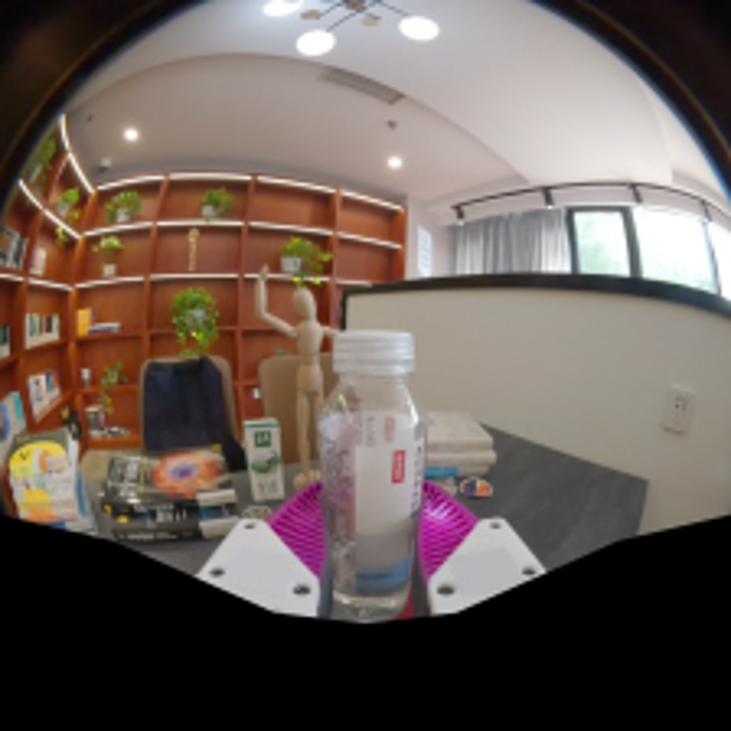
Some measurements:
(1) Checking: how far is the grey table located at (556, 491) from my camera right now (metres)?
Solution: About 0.400 m from the camera.
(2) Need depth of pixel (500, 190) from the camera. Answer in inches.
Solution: Somewhere near 80.8 in.
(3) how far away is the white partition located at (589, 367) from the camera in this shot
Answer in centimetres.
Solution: About 49.0 cm from the camera.
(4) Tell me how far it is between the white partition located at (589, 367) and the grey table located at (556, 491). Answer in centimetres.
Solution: Somewhere around 28.5 cm.
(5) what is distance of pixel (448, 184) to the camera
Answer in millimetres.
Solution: Maybe 2272 mm.
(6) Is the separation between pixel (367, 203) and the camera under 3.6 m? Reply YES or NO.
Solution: YES
